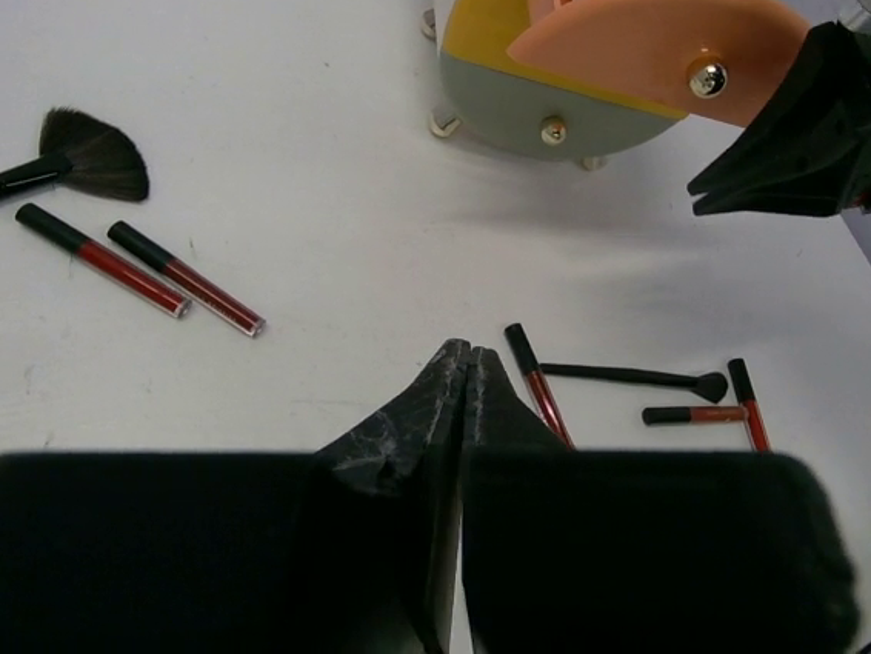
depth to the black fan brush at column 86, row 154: 370mm
